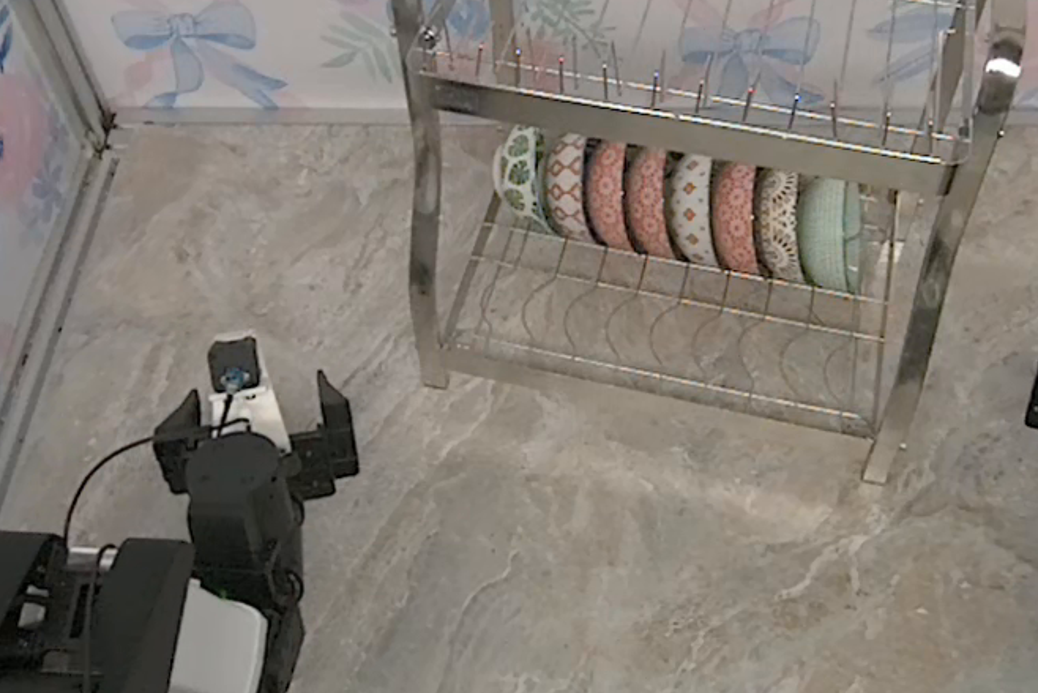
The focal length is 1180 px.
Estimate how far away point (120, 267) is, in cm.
111.5
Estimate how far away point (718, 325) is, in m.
1.06
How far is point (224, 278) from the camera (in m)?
1.10
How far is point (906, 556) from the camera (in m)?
0.93
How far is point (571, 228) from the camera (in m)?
1.04
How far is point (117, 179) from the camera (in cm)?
120.8
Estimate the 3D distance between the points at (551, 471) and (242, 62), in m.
0.55
